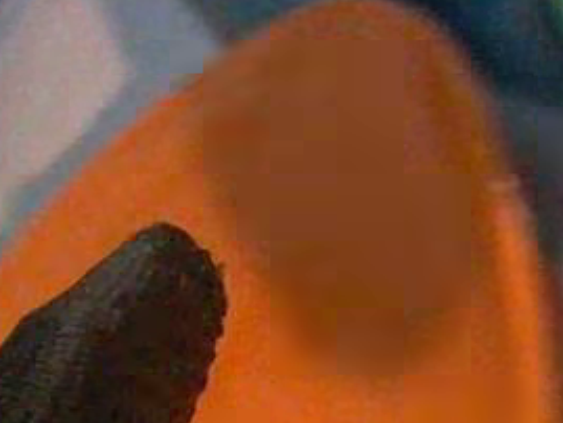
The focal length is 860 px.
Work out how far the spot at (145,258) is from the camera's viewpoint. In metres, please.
Its depth is about 0.093 metres.
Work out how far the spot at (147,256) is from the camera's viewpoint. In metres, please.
Its depth is about 0.093 metres.
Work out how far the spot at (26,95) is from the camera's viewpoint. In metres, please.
Its depth is about 0.379 metres.
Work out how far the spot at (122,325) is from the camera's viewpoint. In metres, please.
Its depth is about 0.082 metres.
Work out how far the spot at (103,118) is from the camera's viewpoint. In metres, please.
Its depth is about 0.311 metres.
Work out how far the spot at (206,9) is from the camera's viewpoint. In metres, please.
Its depth is about 0.288 metres.
